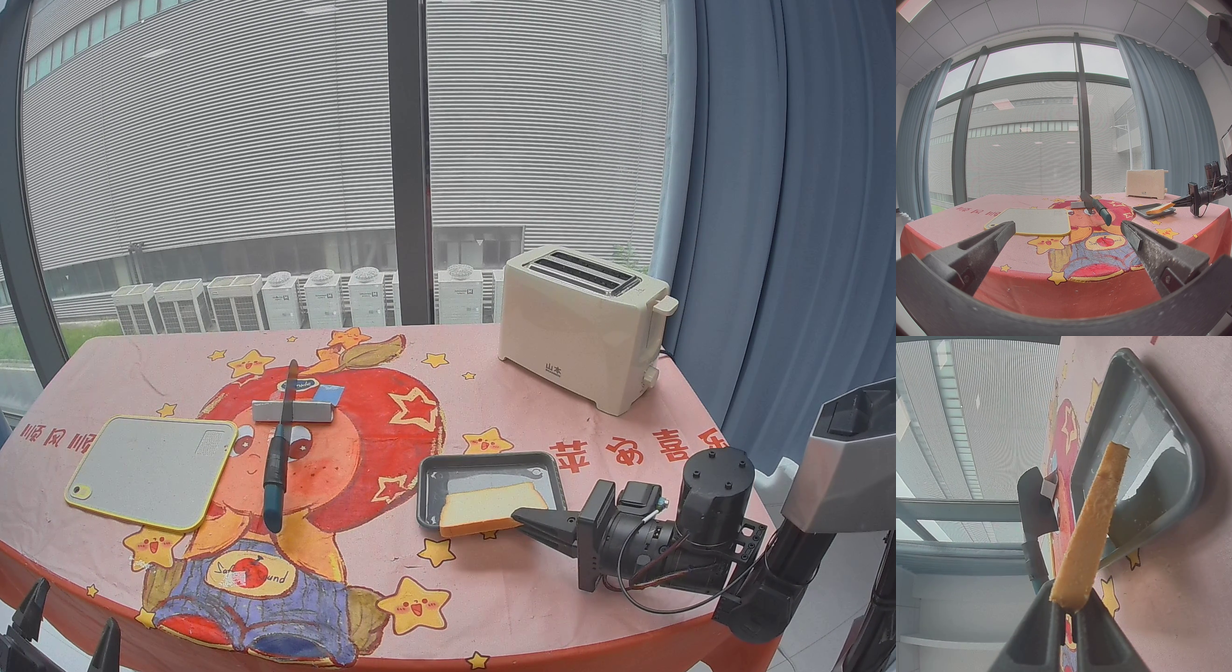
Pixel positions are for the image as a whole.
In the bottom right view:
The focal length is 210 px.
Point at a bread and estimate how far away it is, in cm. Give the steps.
Location: (1090, 528)
Opposite edges: (1076, 522), (1108, 533)
Size in pixels = sqrt((1108 - 1076)**2 + (533 - 522)**2) = 34 px
Real size ~ 1.2 cm
Distance = focal length * real size / size in pixels = 210 * 1.2 / 34 = 7.4 cm
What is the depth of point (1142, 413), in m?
0.11
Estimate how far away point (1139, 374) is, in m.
0.09
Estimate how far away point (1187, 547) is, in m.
0.08
